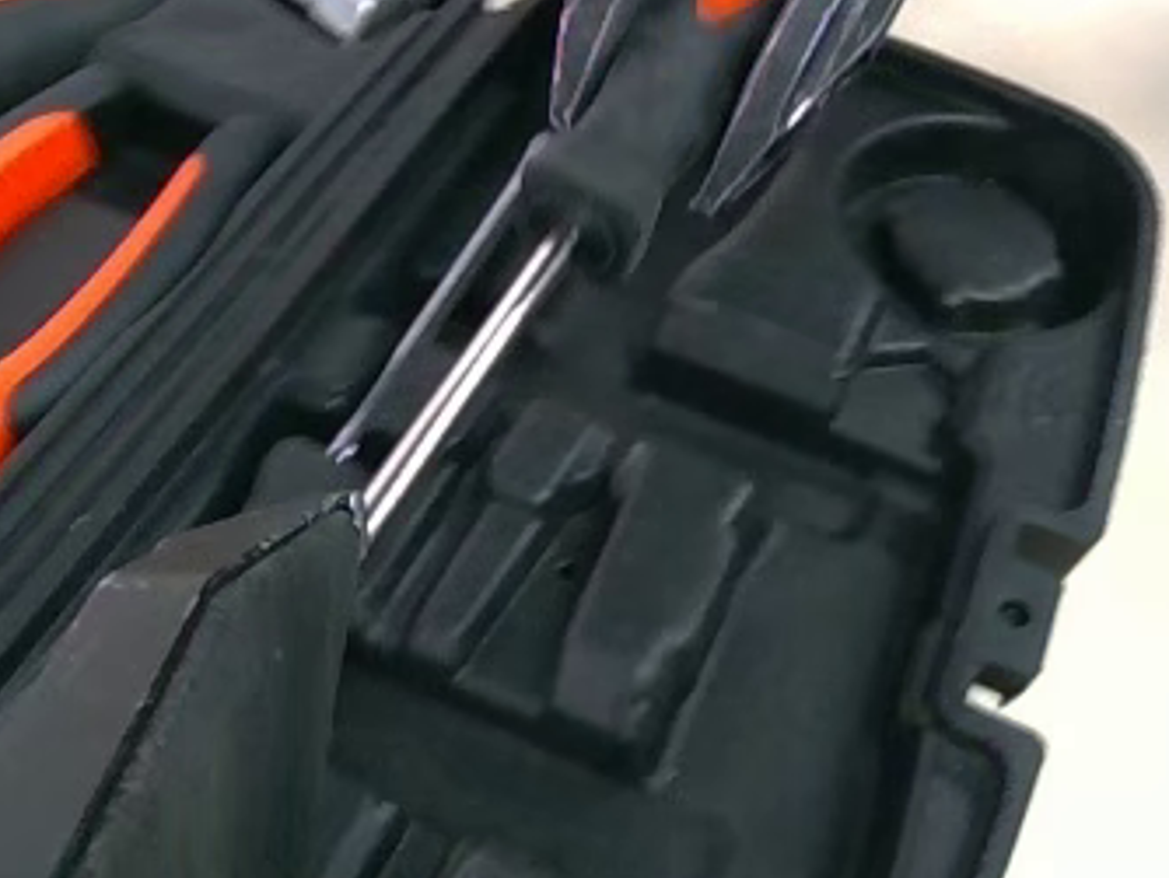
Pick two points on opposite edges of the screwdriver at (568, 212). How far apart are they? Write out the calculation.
Physical span ≈ 2.6 cm
Edges: (514, 173), (636, 261)
Span in pixels = √((636 - 514)² + (261 - 173)²) = 150 px
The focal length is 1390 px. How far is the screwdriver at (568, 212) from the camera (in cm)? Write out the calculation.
Distance = focal length × physical span / span in pixels = 1390 × 2.6 / 150 = 24.1 cm
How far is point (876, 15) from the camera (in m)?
0.247
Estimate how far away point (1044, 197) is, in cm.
28.6
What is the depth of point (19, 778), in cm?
6.4
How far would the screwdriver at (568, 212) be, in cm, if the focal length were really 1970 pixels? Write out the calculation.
Distance = focal length × physical span / span in pixels = 1970 × 2.6 / 150 = 34.1 cm
